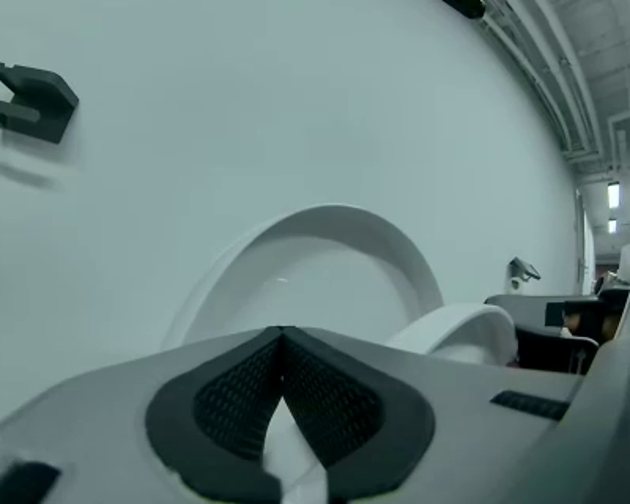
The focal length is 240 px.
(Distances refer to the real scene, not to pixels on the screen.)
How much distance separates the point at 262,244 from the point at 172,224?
0.862 feet

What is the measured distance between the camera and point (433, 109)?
2.238 feet

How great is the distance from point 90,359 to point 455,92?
1.340 meters

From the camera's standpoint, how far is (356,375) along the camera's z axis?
0.073m

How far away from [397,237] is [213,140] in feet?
1.191

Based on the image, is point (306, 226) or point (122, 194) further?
point (122, 194)

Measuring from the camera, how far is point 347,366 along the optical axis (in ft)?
0.262

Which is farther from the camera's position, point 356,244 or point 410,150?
point 410,150

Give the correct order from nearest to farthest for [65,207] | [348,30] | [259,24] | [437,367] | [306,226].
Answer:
1. [437,367]
2. [306,226]
3. [65,207]
4. [259,24]
5. [348,30]

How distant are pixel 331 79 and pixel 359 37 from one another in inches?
9.54

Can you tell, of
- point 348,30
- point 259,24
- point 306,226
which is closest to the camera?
point 306,226

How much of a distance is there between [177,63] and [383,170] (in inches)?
21.32

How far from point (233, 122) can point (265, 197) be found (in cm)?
16.8

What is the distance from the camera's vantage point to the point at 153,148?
0.340 m

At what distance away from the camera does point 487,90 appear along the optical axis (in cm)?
89.7

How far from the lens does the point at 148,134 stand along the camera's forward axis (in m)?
0.333

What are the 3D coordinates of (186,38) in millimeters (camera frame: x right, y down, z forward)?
(-265, -455, 337)

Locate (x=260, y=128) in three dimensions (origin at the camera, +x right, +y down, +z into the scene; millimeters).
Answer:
(-107, -251, 432)

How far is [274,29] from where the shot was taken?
429mm

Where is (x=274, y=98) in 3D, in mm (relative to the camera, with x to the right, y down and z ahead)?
(-80, -331, 442)

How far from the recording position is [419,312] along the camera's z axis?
32.6 cm

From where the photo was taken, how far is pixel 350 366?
0.080 meters

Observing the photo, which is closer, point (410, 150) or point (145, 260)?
point (145, 260)
